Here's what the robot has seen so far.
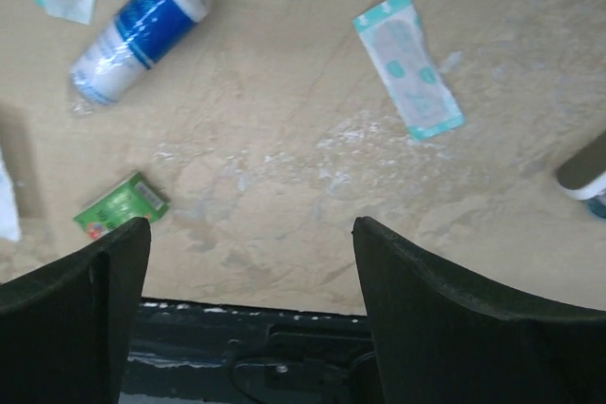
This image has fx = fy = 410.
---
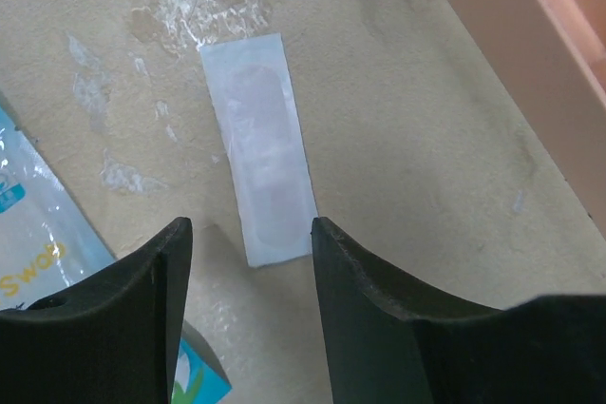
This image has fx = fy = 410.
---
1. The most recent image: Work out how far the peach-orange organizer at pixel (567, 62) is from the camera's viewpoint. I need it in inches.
~4.8 in
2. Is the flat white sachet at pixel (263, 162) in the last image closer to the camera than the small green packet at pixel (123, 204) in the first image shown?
Yep
